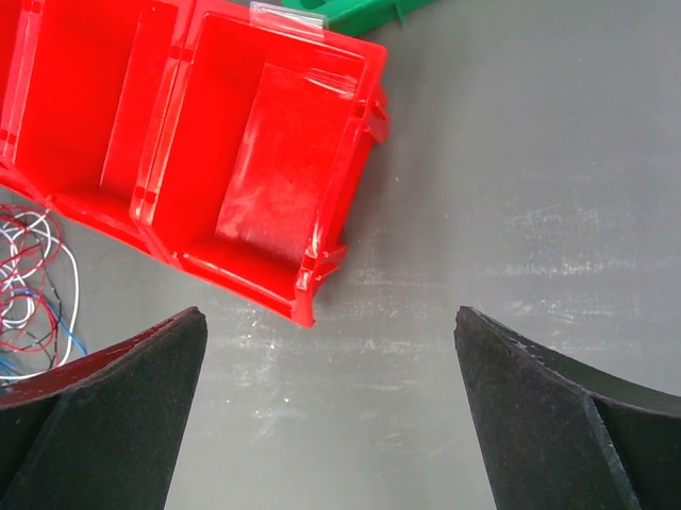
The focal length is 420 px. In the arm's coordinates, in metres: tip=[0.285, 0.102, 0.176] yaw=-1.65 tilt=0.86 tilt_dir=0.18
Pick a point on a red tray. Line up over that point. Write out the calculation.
Red tray: pixel (204, 132)
Going straight down, the gripper lands at: (397, 274)
Gap right in the image ≈ -0.122 m
Gap up in the image ≈ 0.098 m
Image right, in the arm's axes = (cos(yaw), sin(yaw)) = (cos(-1.65), sin(-1.65)) = (-0.079, -0.997)
Image up, in the arm's axes = (-sin(yaw), cos(yaw)) = (0.997, -0.079)
Move = gap right · image right + gap up · image up = -0.122 · (-0.079, -0.997) + 0.098 · (0.997, -0.079) = (0.107, 0.114) m
Goal = tip + move = (0.285, 0.102) + (0.107, 0.114) = (0.392, 0.216) m
Distance to move = √(0.107² + 0.114²) = 0.156 m
Lined up before the move (within 0.02 m)? 0.156 ≥ 0.02, so no
